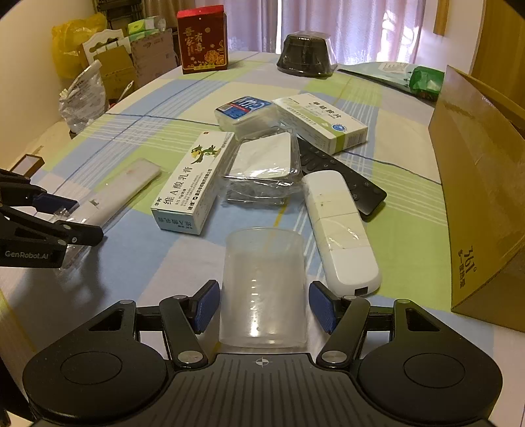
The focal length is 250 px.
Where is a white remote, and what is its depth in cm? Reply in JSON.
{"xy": [340, 230], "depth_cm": 17.4}
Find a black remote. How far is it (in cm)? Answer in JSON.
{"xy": [365, 192], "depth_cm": 21.0}
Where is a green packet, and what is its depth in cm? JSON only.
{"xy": [407, 80], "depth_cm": 40.8}
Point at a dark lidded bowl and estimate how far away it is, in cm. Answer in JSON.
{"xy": [306, 55], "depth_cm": 41.8}
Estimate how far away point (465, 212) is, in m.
0.165
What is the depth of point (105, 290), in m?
0.162
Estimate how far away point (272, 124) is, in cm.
26.2
